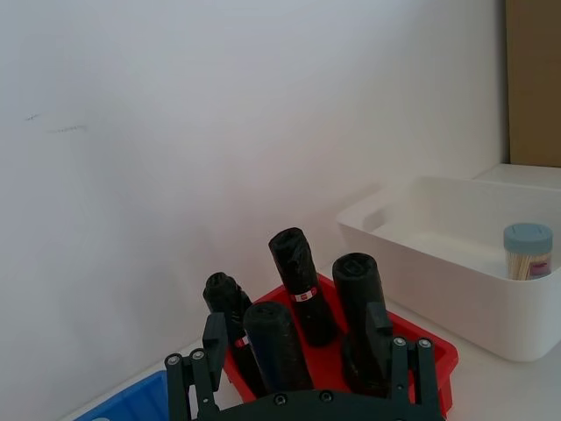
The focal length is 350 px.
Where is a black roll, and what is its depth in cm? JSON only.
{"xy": [289, 246], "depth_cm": 39.1}
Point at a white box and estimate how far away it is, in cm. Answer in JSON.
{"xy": [431, 232], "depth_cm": 60.7}
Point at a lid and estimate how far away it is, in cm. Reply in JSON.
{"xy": [524, 239], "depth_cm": 40.7}
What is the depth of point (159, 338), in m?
0.51
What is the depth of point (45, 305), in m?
0.43
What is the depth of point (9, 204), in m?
0.39
